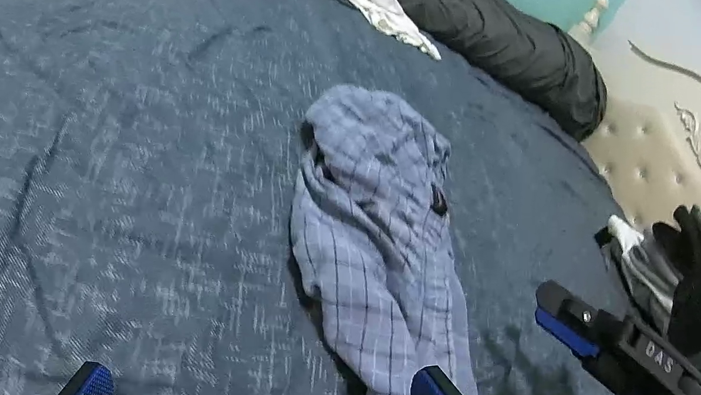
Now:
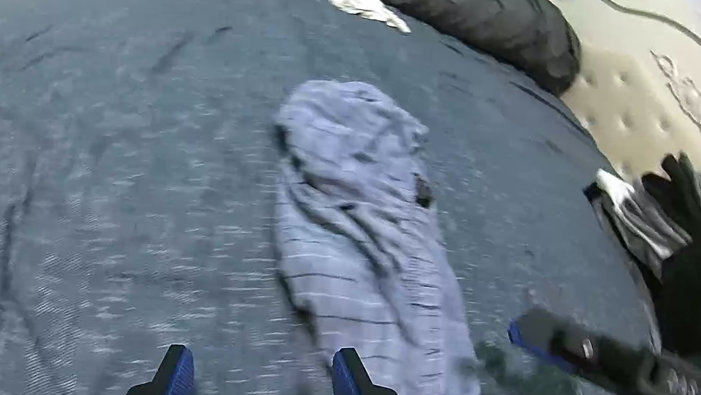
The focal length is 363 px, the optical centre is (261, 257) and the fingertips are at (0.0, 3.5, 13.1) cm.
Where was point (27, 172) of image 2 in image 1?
[55, 129]
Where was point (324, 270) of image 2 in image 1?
[337, 259]
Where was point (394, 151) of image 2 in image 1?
[415, 158]
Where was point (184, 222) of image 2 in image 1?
[202, 198]
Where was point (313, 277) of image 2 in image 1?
[325, 264]
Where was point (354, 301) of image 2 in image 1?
[364, 292]
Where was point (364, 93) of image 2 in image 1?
[393, 103]
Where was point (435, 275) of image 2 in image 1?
[444, 281]
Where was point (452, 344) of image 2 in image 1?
[457, 354]
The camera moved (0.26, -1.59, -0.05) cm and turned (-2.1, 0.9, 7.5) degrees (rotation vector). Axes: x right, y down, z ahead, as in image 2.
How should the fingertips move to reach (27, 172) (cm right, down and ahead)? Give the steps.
Same point in image 1: (55, 129)
Lens distortion: too large to triangulate
Estimated depth: about 17.3 cm
Right of the camera: about -13.4 cm
Down from the camera: about -4.9 cm
From the fingertips = (right, down, depth) - fingertips = (-13.4, -4.9, 17.3) - (0.0, 3.5, 13.1) = (-13.4, -8.4, 4.2) cm
Between the fingers? no
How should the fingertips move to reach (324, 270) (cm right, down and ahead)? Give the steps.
Same point in image 1: (337, 259)
Lens distortion: small
Corrected for the turn = (337, 259) rotated by (2.1, -0.9, -7.5) degrees = (330, 236)
Disparity in y = 236 - 270 = -34 px
Pixels from centre = 236 - 257 = -21 px
Depth = (focal length * move down - pixels from centre * move ahead) / disparity = (363 * (-1.59) - (-21) * (-0.05)) / (-34) = (-577.17 - 1.05) / (-34) = -578.22 / (-34) = 17.0 cm
Right of the camera = (x - centre x) * depth / focal length = (324 - 261) * 17.0 / 363 = 3.0 cm
Down from the camera = (y - centre y) * depth / focal length = (270 - 257) * 17.0 / 363 = 0.6 cm
From the fingertips = (right, down, depth) - fingertips = (3.0, 0.6, 17.0) - (0.0, 3.5, 13.1) = (3.0, -2.9, 3.9) cm
Between the fingers? no
